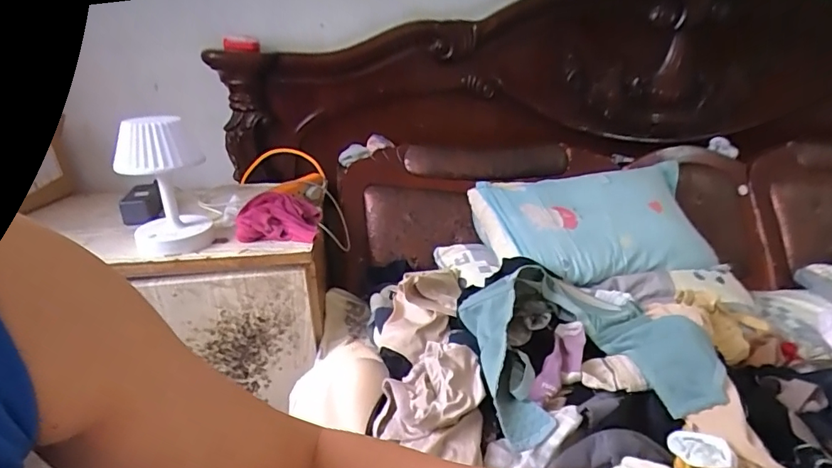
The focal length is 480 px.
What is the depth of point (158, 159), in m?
0.763
